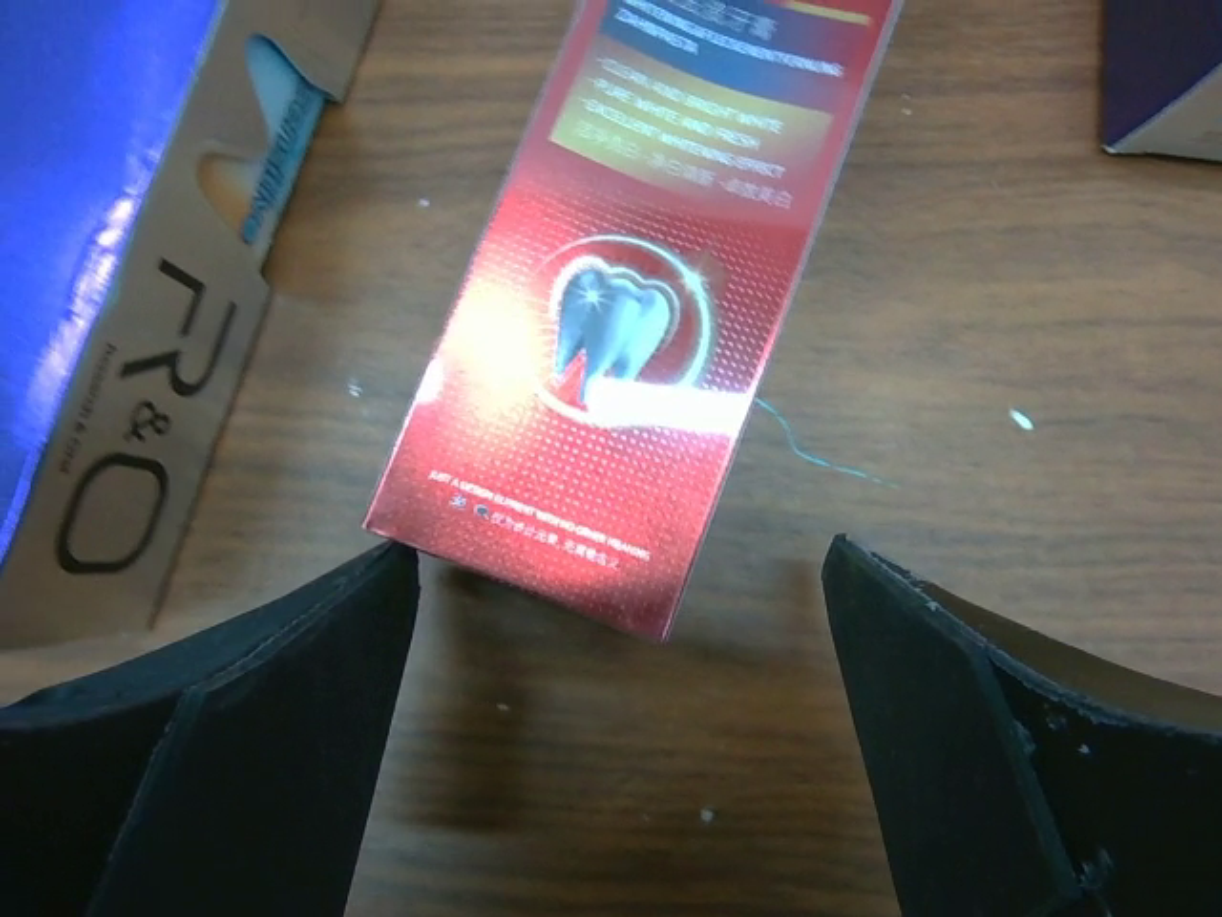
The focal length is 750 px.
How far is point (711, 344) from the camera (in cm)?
13.1
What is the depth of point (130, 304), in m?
0.13
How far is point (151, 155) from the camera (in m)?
0.13
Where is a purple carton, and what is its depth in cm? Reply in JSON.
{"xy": [159, 123], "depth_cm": 13.0}
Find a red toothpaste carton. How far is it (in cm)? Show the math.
Location: (562, 457)
Edge pixels: (493, 215), (780, 322)
Apparent span = sqrt((780 - 493)^2 + (322 - 215)^2) = 306 px
Real span: about 5.5 cm
Depth = focal length * real span / apparent span = 750 * 5.5 / 306 = 13.5 cm
